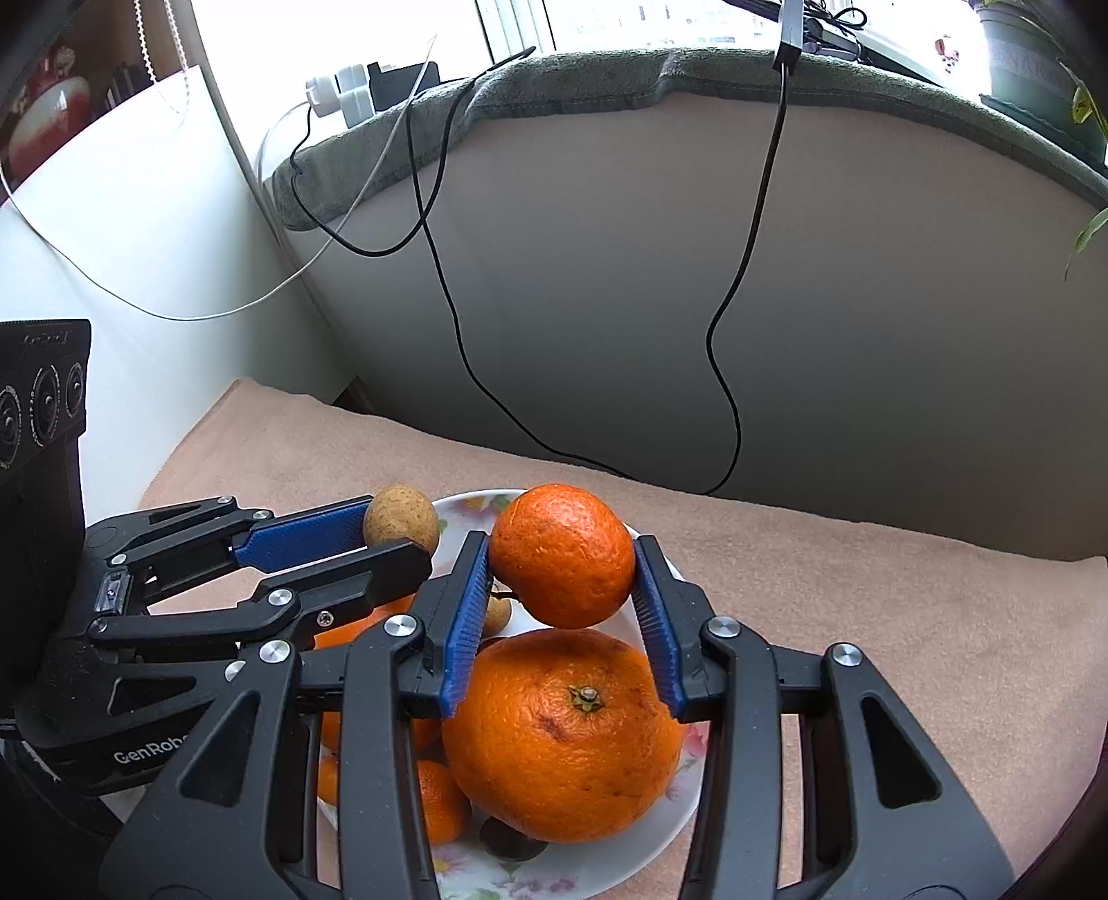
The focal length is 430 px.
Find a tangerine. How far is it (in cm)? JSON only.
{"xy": [562, 552], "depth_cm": 9.7}
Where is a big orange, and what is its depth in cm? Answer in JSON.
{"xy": [560, 736], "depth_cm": 8.5}
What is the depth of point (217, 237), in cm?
32.4
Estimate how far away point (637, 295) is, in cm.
27.7
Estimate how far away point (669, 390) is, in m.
0.329
